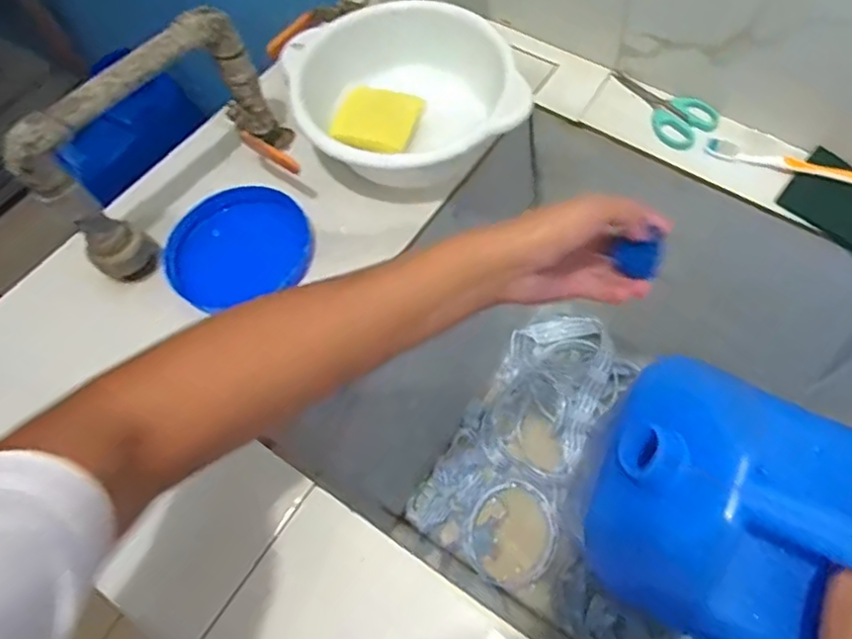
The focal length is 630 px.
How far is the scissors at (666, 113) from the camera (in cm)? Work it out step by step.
Edges: (614, 77), (719, 115)
True size across the view ≈ 11.5 cm
Size in the image = √((719 - 614)² + (115 - 77)²) = 112 px
Distance from the camera = focal length · true size / size in the image = 630 · 11.5 / 112 = 64.7 cm
